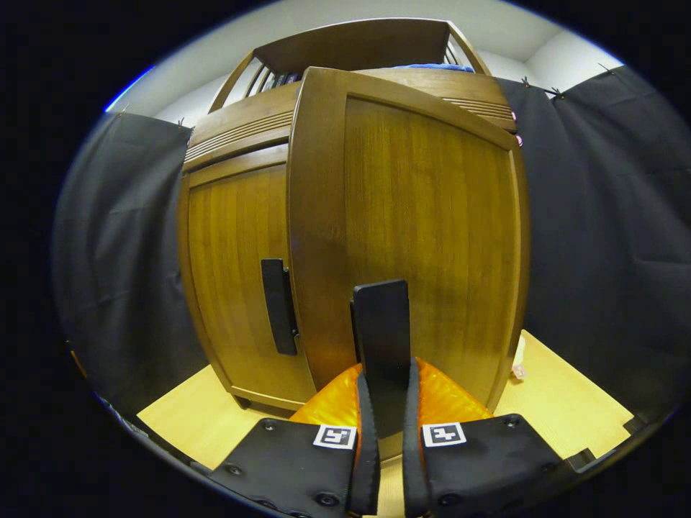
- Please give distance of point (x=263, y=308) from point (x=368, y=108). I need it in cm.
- approximately 32.8 centimetres
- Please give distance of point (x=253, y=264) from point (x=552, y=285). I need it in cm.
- approximately 106.3 centimetres
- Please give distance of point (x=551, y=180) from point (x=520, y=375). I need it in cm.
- approximately 87.9 centimetres
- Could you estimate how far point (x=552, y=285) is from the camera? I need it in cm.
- approximately 67.1 centimetres
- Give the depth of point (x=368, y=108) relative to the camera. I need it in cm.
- approximately 15.0 centimetres
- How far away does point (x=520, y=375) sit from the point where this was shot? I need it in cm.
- approximately 41.8 centimetres
